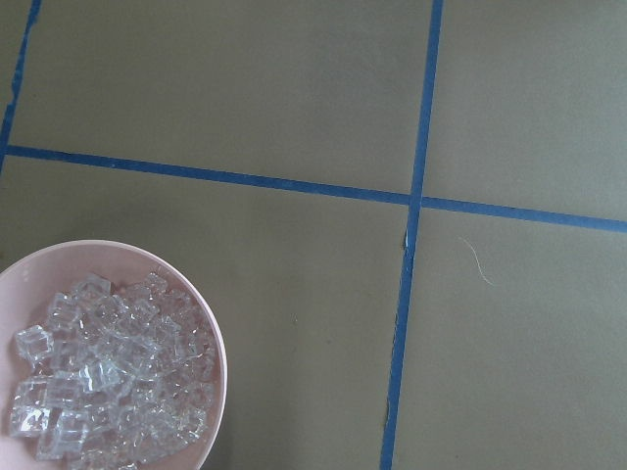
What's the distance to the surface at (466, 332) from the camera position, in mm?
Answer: 408 mm
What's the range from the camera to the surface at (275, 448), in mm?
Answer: 399 mm
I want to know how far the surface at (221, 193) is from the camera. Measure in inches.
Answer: 16.9 in
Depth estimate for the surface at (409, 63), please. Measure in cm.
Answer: 44.2 cm
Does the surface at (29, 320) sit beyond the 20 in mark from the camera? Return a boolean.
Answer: false
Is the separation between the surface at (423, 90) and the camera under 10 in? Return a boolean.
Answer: false
